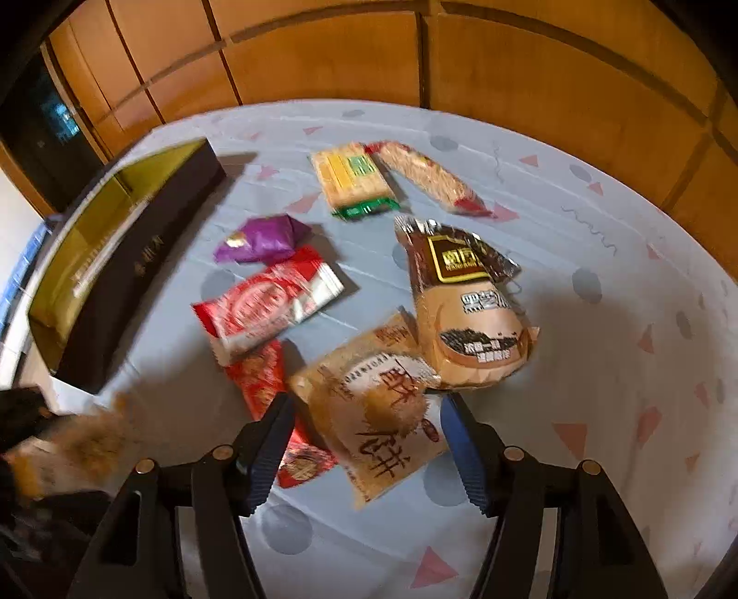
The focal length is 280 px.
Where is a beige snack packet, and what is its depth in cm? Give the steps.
Location: (372, 414)
Edges: (324, 439), (438, 376)
Size in pixels = √((438 − 324)² + (439 − 376)²) = 130 px
Real size ≈ 6.3 cm
Depth = focal length × real size ÷ size in pixels = 280 × 6.3 ÷ 130 = 13.6 cm
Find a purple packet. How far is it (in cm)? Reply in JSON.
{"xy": [270, 240], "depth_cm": 16.4}
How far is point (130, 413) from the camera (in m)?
0.152
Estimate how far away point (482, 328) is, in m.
0.133
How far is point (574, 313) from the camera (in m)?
0.161
